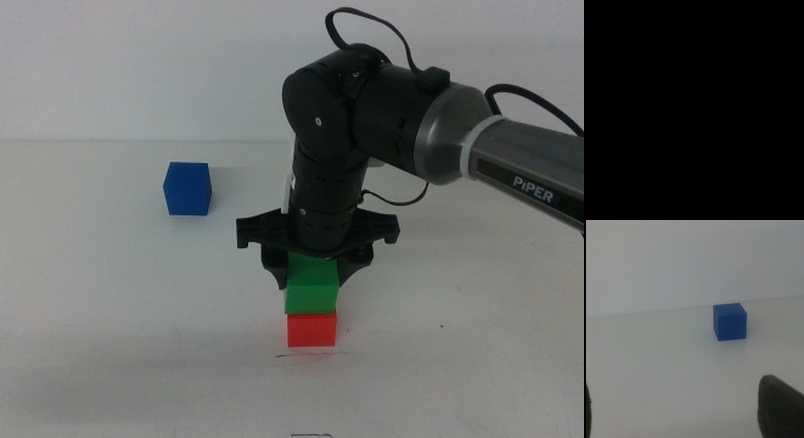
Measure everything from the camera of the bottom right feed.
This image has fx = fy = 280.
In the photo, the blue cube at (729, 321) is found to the right of the gripper.
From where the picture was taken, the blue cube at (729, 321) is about 18.8 inches away.
